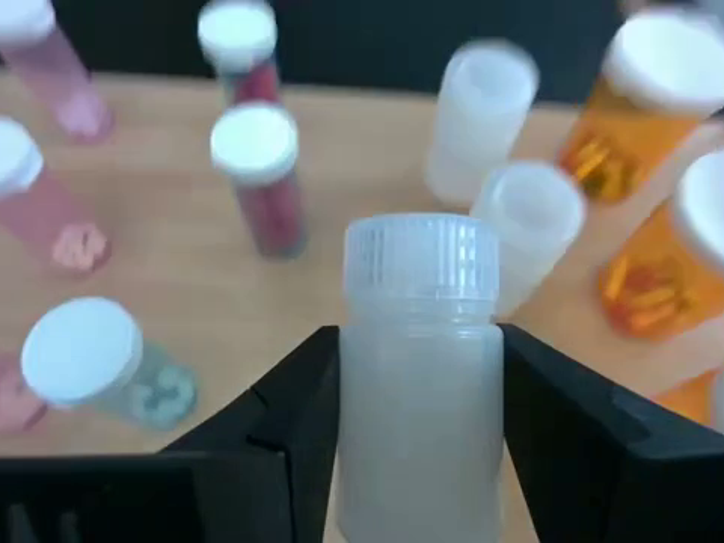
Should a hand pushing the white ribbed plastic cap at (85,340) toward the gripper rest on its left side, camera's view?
yes

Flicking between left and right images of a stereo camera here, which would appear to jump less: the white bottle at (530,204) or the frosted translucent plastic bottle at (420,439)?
the white bottle

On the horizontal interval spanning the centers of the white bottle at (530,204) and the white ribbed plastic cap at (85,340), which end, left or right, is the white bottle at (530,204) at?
right

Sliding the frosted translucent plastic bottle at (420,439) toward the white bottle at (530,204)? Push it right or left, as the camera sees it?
right

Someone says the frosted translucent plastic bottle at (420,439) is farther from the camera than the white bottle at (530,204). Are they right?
no

